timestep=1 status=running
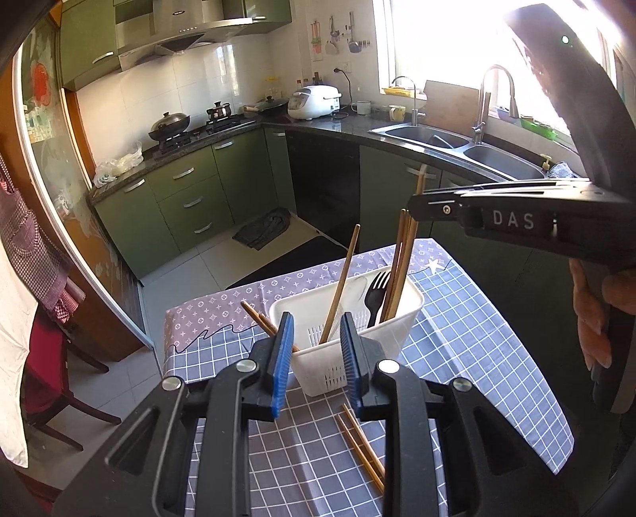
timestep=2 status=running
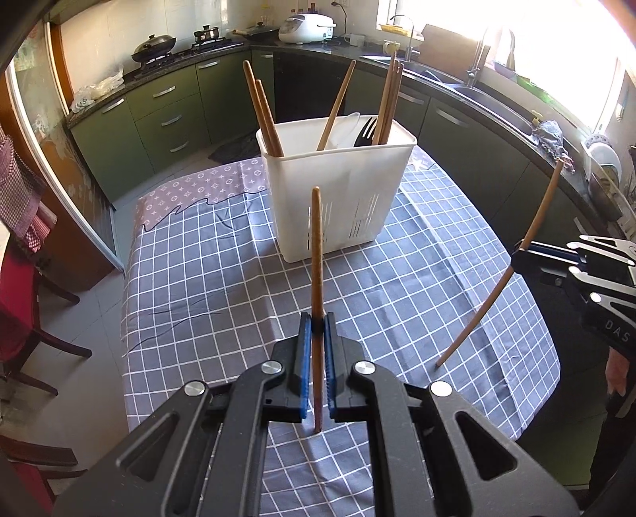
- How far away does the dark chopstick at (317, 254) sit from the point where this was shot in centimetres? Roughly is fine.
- 11cm.
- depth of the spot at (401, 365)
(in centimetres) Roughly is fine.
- 24cm.
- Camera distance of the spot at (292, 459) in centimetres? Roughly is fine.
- 18cm.
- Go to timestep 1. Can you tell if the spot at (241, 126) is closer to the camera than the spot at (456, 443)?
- Nope.
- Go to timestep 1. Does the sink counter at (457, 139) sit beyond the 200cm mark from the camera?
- Nope.
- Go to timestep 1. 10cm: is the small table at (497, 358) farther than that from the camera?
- Yep.
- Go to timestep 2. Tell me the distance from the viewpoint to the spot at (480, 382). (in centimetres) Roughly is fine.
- 22cm.
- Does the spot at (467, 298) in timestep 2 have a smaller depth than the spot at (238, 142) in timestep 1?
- Yep.
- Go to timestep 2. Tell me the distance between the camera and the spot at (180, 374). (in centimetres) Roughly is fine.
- 22cm.
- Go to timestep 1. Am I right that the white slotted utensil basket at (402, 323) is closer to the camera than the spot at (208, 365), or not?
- Yep.
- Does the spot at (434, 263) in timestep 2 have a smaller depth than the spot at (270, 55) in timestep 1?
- Yep.
